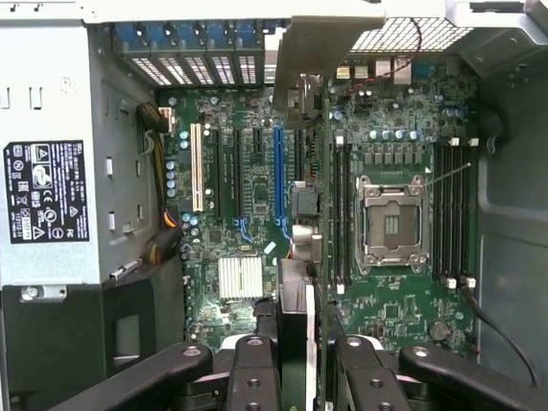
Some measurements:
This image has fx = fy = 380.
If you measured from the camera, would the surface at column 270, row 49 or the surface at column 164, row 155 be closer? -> The surface at column 270, row 49
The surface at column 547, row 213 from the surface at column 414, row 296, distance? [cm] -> 15.2 cm
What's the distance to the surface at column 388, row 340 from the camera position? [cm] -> 40.2 cm
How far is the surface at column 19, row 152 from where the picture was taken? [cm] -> 23.5 cm
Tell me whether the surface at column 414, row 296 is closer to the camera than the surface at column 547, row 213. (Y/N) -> N
